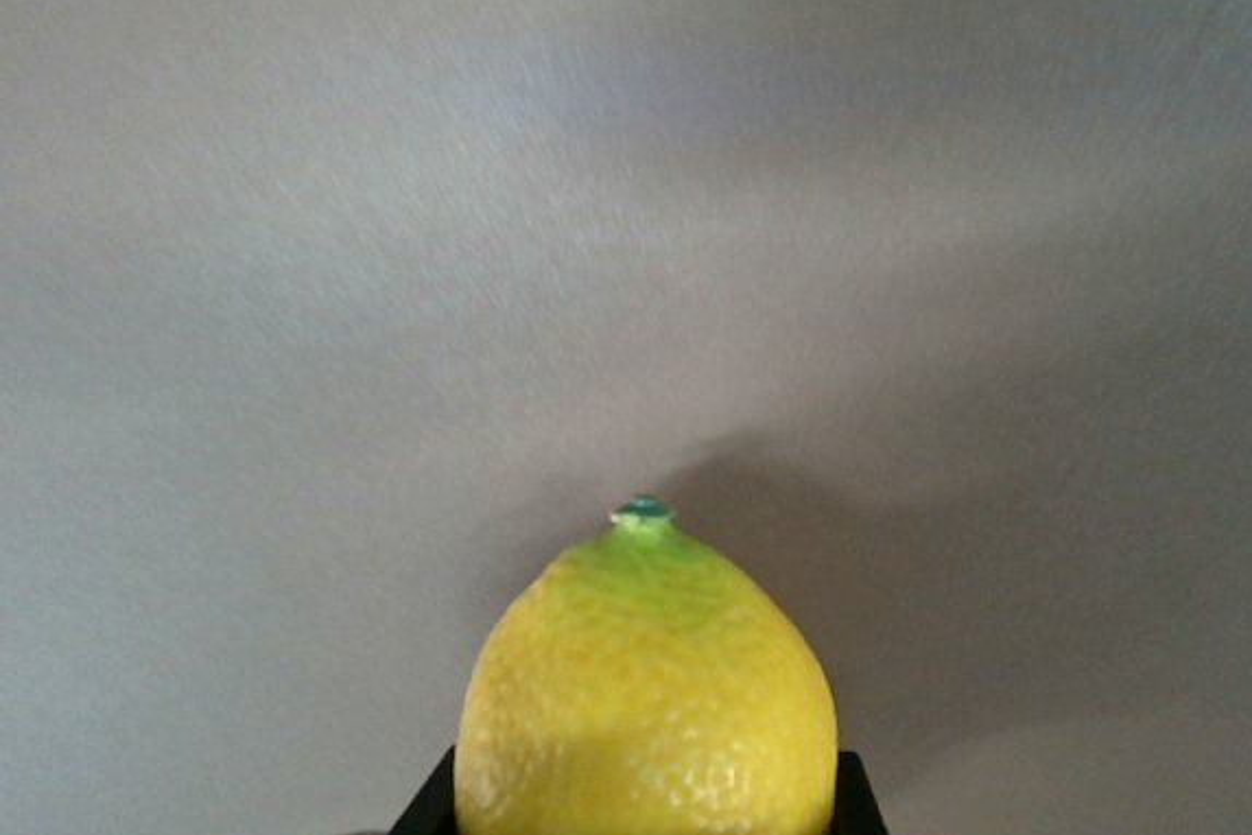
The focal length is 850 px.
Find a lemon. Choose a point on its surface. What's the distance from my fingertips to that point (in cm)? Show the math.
Where the fingertips would meet: at (652, 812), depth ~ 16.4 cm
Lemon: at (647, 746), depth ~ 11.5 cm
Ahead = object depth - fingertip depth = 11.5 - 16.4 = -4.9 cm
Right of the fingertips ~ 0.2 cm
Down from the fingertips ~ -2.8 cm
Distance = sqrt(ahead**2 + right**2 + down**2) = sqrt((-4.9)**2 + 0.2**2 + (-2.8)**2) = 5.6 cm
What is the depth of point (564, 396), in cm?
15.7
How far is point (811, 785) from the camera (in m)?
0.12
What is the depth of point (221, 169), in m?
0.15
